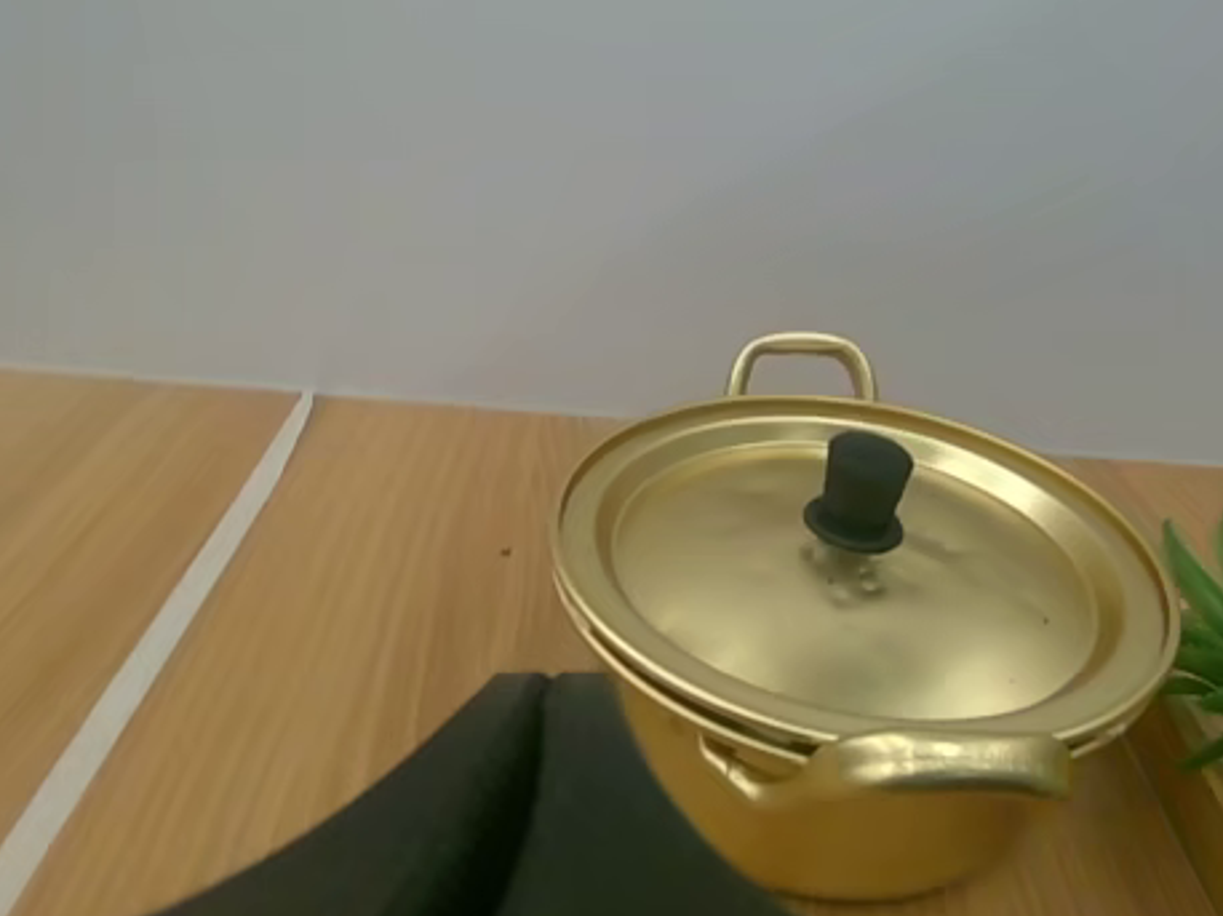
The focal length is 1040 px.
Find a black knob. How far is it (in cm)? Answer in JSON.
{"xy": [869, 471], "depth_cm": 27.2}
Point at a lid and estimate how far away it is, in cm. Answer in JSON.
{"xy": [815, 567], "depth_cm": 27.2}
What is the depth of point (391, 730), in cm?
31.0
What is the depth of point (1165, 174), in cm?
44.0
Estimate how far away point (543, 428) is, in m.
0.48
